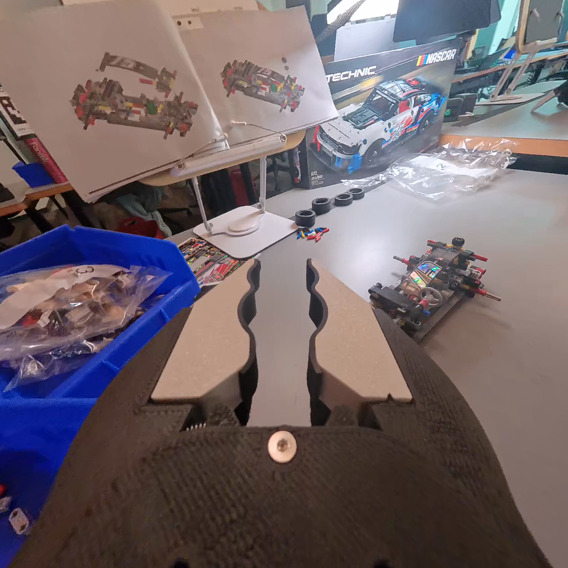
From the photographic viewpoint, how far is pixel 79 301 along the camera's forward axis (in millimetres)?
286

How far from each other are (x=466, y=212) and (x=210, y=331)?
56.0 cm

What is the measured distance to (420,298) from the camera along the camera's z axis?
0.857 ft

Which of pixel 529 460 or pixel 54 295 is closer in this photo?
pixel 529 460

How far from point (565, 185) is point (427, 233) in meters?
0.347

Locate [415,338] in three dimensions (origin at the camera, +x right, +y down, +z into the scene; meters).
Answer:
(0.144, 0.060, 0.261)

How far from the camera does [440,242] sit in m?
0.315

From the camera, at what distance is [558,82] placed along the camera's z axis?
45.09 inches

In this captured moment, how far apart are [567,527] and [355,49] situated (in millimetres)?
822

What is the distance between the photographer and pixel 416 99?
1.951 feet

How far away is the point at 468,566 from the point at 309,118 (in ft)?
1.831

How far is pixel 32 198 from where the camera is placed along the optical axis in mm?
1152

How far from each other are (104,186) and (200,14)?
1.007ft

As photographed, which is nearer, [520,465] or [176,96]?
[520,465]

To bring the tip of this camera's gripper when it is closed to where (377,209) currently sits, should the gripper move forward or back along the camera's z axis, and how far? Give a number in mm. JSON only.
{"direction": "forward", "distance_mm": 374}

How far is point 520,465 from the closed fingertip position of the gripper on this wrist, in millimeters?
232

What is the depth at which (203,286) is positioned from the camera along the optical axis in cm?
39.9

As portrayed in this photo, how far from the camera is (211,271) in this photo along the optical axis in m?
0.431

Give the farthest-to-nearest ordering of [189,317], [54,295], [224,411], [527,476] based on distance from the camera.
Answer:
[54,295] > [527,476] > [189,317] > [224,411]

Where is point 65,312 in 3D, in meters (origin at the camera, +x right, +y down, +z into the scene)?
(-0.245, 0.032, 0.267)

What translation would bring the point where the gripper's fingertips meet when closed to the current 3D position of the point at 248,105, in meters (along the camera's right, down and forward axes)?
(-0.061, -0.292, 0.257)

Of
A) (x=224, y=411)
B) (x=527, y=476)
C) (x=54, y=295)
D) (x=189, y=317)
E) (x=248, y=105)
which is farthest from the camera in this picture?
(x=248, y=105)

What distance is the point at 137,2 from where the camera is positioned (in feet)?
1.030

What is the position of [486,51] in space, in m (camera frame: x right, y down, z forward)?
(3.101, -3.564, 3.650)

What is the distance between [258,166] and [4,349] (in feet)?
10.284

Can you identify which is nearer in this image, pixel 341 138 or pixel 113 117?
pixel 113 117

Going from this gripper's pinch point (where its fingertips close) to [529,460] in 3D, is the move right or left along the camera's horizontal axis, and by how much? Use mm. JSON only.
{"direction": "right", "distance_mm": 184}
